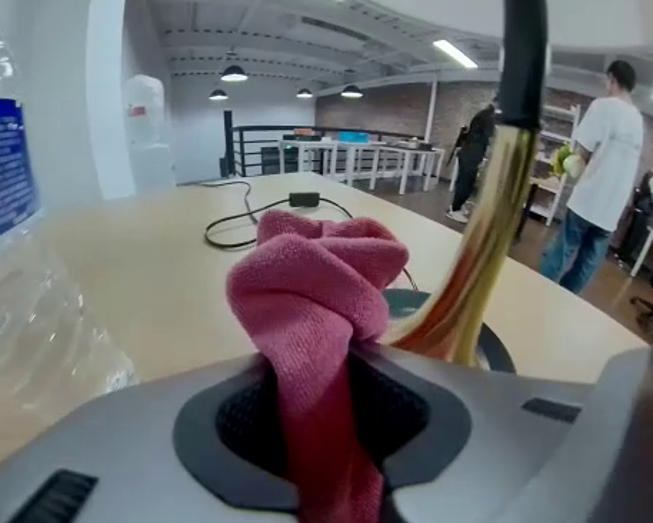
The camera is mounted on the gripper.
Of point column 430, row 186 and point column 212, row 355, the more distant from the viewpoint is point column 430, row 186.
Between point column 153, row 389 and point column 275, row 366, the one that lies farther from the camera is point column 275, row 366.
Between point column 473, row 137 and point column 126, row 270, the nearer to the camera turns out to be point column 126, row 270.
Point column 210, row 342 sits one hundred forty-three millimetres from the camera.
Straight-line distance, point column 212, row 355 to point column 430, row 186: four thousand seven hundred one millimetres.
